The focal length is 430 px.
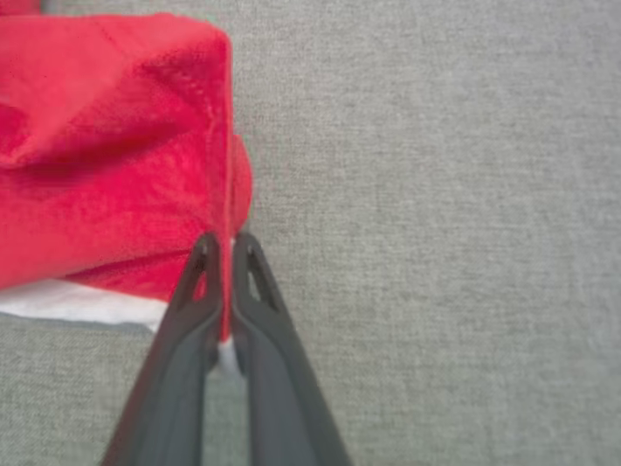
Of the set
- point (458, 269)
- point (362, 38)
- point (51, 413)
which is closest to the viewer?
point (51, 413)

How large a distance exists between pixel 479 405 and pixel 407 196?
0.212 feet

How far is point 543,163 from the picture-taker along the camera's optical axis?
0.511ft

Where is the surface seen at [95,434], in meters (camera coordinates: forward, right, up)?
(0.115, -0.062, -0.059)

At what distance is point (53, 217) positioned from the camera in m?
0.121

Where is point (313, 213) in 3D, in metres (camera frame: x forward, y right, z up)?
(0.141, 0.000, 0.006)

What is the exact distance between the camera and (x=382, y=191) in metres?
0.146

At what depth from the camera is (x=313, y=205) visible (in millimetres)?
142

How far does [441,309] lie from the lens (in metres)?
0.137

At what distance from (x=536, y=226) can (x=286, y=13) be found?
0.387 ft

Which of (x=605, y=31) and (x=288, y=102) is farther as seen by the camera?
(x=605, y=31)

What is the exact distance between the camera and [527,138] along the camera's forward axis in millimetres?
158

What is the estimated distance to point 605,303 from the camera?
0.143 m

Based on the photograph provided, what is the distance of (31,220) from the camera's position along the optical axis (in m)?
0.119

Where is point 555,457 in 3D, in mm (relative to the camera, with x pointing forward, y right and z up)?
(128, 66, -61)

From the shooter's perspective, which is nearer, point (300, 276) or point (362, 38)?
point (300, 276)

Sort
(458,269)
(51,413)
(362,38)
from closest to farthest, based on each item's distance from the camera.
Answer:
(51,413) → (458,269) → (362,38)

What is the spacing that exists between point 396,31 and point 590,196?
0.088m

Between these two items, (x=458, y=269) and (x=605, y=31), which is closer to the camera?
(x=458, y=269)

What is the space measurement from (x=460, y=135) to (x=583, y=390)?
0.085 meters

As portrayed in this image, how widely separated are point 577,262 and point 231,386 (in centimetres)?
11.2

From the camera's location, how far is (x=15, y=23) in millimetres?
133

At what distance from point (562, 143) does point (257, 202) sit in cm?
10.6
